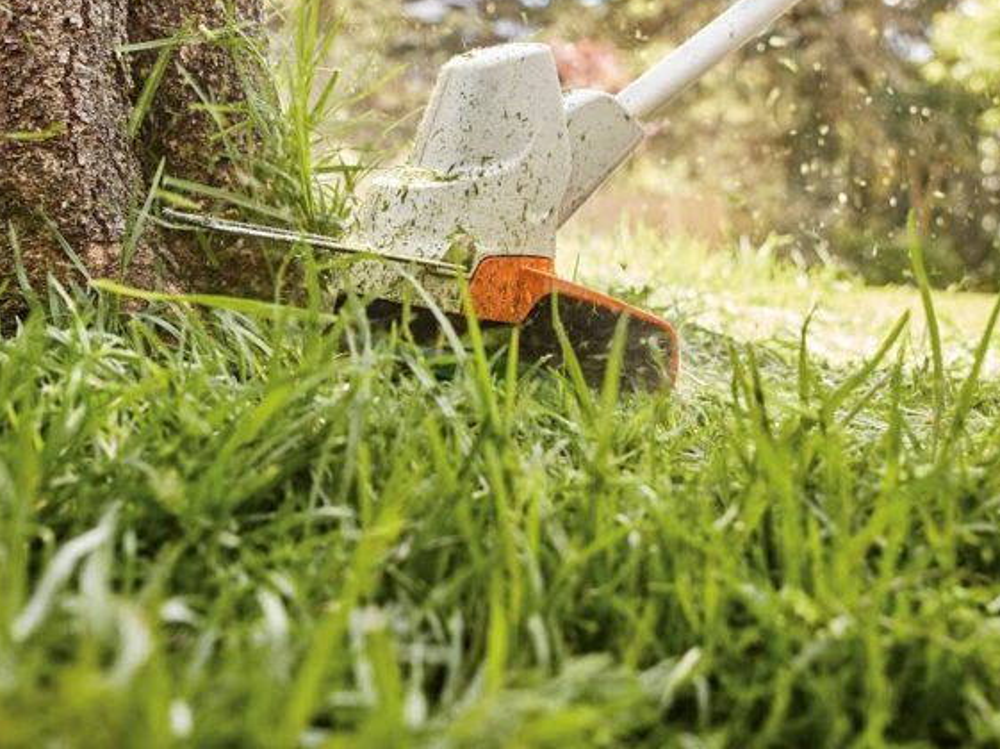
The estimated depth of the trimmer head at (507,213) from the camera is 1.081 m.
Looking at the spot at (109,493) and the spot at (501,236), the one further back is the spot at (501,236).
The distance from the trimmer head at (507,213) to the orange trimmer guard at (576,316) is 0.090 m.
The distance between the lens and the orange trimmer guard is 1.092 m.
